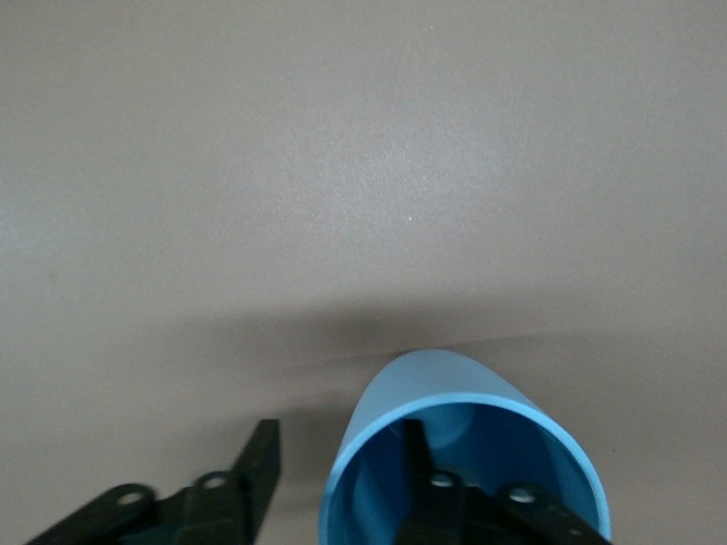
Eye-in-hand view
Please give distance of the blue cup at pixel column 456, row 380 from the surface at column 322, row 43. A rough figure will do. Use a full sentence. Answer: The direct distance between the blue cup at pixel column 456, row 380 and the surface at column 322, row 43 works out to 15 centimetres.
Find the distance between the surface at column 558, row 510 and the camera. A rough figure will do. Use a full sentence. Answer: Relative to the camera, the surface at column 558, row 510 sits at a depth of 10 centimetres.
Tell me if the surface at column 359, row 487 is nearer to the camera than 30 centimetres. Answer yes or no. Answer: yes
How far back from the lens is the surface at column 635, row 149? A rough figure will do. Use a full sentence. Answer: The z-distance from the camera to the surface at column 635, row 149 is 19 centimetres.
